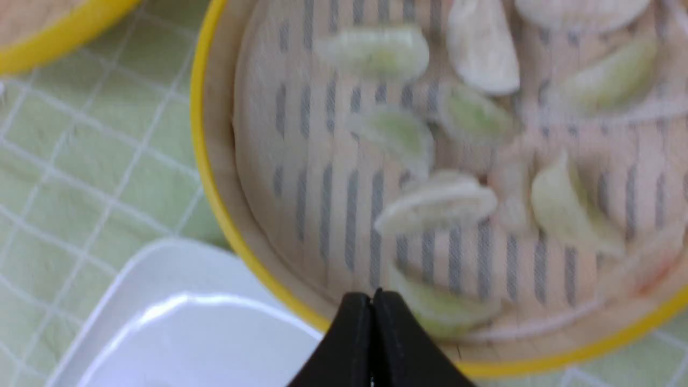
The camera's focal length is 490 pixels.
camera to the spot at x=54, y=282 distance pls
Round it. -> I'd say 0.30 m.
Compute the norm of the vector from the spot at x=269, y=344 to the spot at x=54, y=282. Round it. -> I'd say 0.14 m.
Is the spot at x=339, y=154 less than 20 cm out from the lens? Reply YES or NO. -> NO
